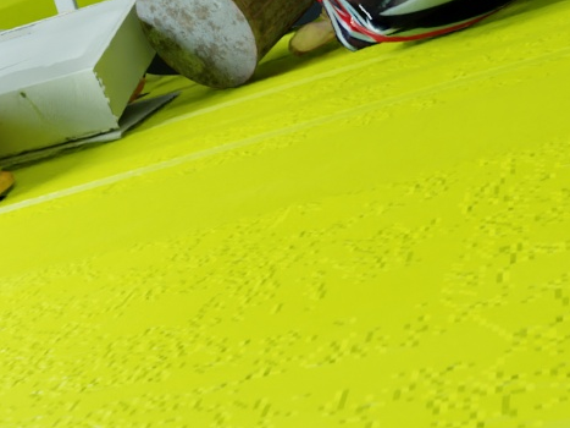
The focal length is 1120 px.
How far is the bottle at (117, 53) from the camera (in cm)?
109.7
